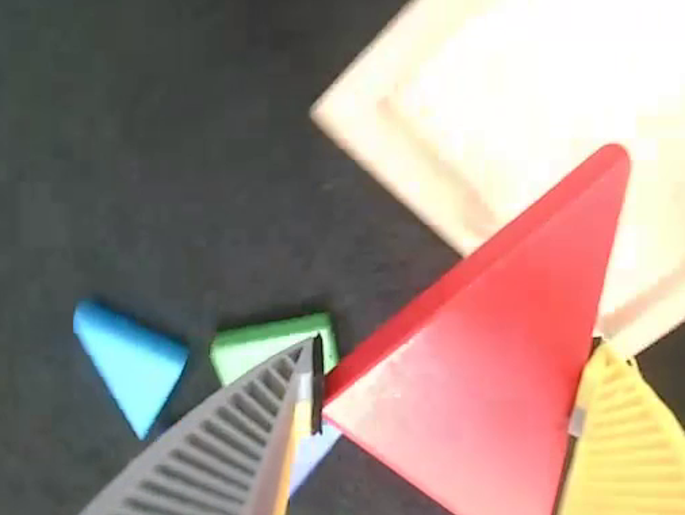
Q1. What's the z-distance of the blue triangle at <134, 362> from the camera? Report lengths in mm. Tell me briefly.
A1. Along the camera's viewing axis, the blue triangle at <134, 362> is 178 mm out.

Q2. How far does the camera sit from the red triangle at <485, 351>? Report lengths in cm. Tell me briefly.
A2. The red triangle at <485, 351> lies at roughly 11.6 cm from the camera.

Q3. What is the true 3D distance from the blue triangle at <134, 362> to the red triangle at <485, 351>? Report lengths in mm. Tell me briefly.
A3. Going straight from the blue triangle at <134, 362> to the red triangle at <485, 351> covers 107 mm.

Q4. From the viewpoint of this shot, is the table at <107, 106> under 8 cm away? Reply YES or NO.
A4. NO

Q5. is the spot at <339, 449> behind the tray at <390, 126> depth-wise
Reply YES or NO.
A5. YES

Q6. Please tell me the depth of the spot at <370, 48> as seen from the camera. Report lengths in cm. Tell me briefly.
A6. The spot at <370, 48> has a depth from the camera of 14.5 cm.

